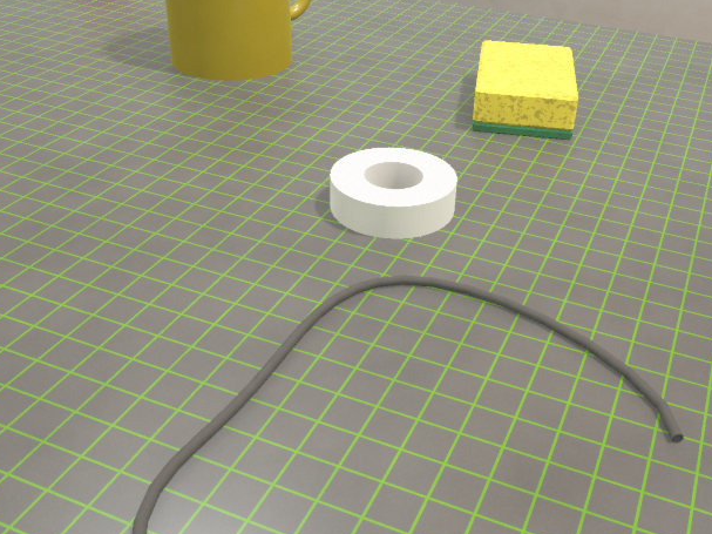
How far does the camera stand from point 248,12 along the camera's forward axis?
578 mm

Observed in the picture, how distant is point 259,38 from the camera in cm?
59.2

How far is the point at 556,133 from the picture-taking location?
1.728ft

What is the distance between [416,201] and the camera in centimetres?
41.9

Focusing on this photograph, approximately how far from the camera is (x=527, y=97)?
518 millimetres

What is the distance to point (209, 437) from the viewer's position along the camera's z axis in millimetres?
305

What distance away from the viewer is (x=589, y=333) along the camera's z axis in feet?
1.19

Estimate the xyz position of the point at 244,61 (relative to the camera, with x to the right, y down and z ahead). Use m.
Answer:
(-0.079, -0.146, 0.596)

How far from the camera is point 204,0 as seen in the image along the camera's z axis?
57.1 cm

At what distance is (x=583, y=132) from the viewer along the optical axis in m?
0.54

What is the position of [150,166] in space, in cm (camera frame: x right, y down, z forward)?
(-11.8, -5.8, 48.8)

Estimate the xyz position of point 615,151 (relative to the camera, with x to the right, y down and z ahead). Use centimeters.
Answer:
(16.3, -7.2, 51.6)
